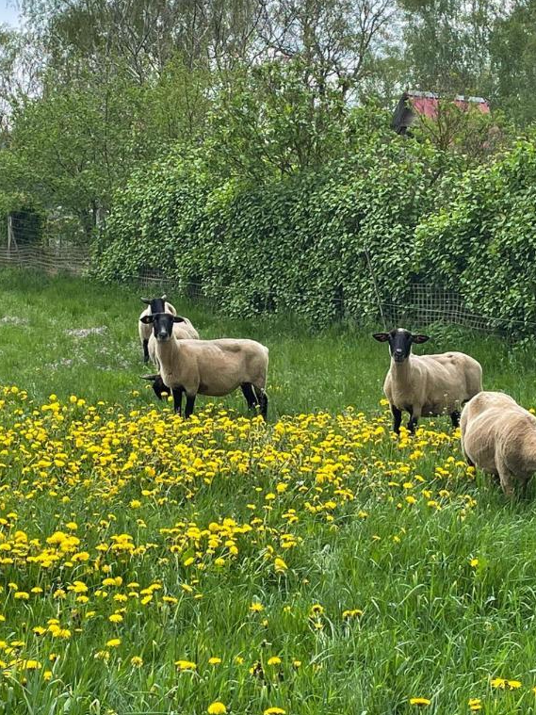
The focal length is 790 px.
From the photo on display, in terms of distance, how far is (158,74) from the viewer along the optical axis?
91.7 ft

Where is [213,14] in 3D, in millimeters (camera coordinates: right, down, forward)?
(-2444, -15349, 34990)

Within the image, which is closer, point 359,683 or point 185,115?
point 359,683

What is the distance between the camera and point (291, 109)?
17551 mm

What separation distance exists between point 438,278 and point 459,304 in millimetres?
695

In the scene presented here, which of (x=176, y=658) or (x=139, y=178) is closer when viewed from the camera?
(x=176, y=658)

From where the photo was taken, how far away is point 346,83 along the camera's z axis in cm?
1801

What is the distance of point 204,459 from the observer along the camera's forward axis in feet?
22.0

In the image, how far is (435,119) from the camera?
21.6m

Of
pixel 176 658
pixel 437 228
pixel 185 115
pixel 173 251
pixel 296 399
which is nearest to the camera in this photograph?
pixel 176 658

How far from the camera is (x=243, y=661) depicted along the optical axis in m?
3.42

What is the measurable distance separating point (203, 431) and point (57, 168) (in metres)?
18.5

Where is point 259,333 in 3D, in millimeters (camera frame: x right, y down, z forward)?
(-177, -496, 16518)

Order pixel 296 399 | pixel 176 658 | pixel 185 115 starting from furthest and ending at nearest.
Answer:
pixel 185 115 → pixel 296 399 → pixel 176 658

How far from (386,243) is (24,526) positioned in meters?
11.1

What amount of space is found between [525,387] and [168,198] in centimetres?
1295

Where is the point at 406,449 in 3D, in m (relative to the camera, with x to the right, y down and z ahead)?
(1.33, 0.88, 7.51)

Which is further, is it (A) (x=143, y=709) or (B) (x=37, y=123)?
(B) (x=37, y=123)

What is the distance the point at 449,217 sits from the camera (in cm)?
1370

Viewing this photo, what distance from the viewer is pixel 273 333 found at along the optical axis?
16.4 metres

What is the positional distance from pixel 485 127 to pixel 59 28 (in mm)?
24860

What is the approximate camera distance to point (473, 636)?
3959mm

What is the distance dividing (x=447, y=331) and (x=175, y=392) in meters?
5.67
